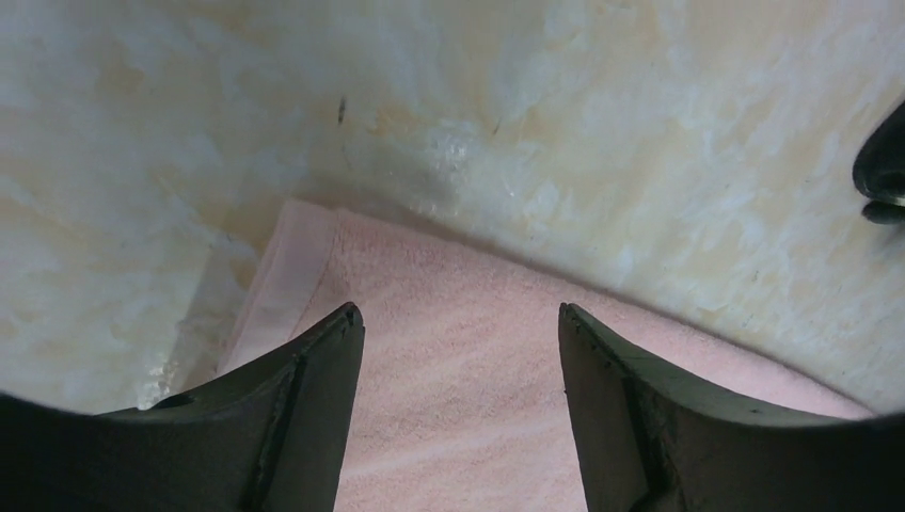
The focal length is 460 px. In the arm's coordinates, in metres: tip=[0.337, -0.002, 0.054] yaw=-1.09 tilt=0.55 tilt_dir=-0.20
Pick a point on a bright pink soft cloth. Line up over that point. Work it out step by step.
Bright pink soft cloth: pixel (460, 447)
Where the gripper would land: (423, 263)
Error right in the picture: about 0.018 m
Error up in the picture: about -0.113 m
Picture right, in the arm's axes = (cos(yaw), sin(yaw)) = (cos(-1.09), sin(-1.09)) = (0.462, -0.887)
Picture up, in the arm's axes = (-sin(yaw), cos(yaw)) = (0.887, 0.462)
Move = error right * picture right + error up * picture up = 0.018 * (0.462, -0.887) + (-0.113) * (0.887, 0.462) = (-0.092, -0.068) m
New position = tip + move = (0.337, -0.002) + (-0.092, -0.068) = (0.245, -0.070) m
Length of the move = sqrt((-0.092)^2 + (-0.068)^2) = 0.114 m
Lined up already (within 0.02 m)? 0.114 >= 0.02, so no
